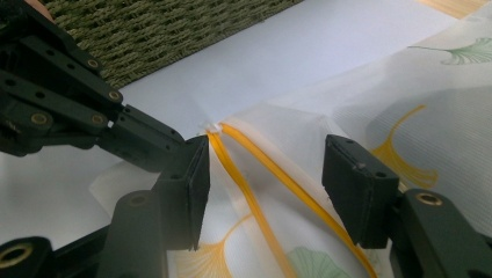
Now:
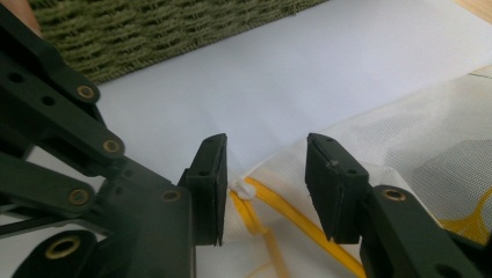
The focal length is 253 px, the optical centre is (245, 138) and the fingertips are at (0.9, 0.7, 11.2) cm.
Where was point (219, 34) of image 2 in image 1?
[200, 44]
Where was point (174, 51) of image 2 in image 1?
[163, 62]
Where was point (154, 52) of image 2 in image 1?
[146, 64]
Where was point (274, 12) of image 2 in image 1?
[244, 20]
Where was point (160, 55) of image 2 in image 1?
[152, 66]
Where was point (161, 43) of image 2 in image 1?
[151, 56]
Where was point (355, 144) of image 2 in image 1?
[309, 106]
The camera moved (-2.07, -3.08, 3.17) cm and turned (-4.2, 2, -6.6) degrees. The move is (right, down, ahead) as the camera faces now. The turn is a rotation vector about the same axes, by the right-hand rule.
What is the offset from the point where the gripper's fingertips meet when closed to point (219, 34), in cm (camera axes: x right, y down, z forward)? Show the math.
Match in image 1: (200, 44)
Lens distortion: small
Corrected for the turn = (200, 44) rotated by (4.2, -2, 6.6) degrees = (202, 16)
Parallax in y = 16 - 34 = -18 px
Pixels from centre = 16 - 138 = -122 px
Depth = (focal length · move down - pixels from centre · move ahead) / parallax = (253 · (-3.08) - (-122) · 3.17) / (-18) = (-779.24 - (-386.74)) / (-18) = -392.5 / (-18) = 21.8 cm
Right of the camera = (x - centre x) · depth / focal length = (219 - 245) · 21.8 / 253 = -2.2 cm
Down from the camera = (y - centre y) · depth / focal length = (34 - 138) · 21.8 / 253 = -9.0 cm
From the fingertips = (right, down, depth) - fingertips = (-2.2, -9.0, 21.8) - (0.9, 0.7, 11.2) = (-3.1, -9.7, 10.6) cm
Would closing now pinch that exact spot? no
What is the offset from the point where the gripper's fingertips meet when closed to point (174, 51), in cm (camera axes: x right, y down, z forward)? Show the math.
Match in image 1: (163, 62)
Lens distortion: small
Corrected for the turn = (163, 62) rotated by (4.2, -2, 6.6) degrees = (162, 30)
Parallax in y = 30 - 51 = -21 px
Pixels from centre = 30 - 138 = -108 px
Depth = (focal length · move down - pixels from centre · move ahead) / parallax = (253 · (-3.08) - (-108) · 3.17) / (-21) = (-779.24 - (-342.36)) / (-21) = -436.88 / (-21) = 20.8 cm
Right of the camera = (x - centre x) · depth / focal length = (174 - 245) · 20.8 / 253 = -5.8 cm
Down from the camera = (y - centre y) · depth / focal length = (51 - 138) · 20.8 / 253 = -7.2 cm
From the fingertips = (right, down, depth) - fingertips = (-5.8, -7.2, 20.8) - (0.9, 0.7, 11.2) = (-6.7, -7.9, 9.6) cm
Would closing now pinch that exact spot? no
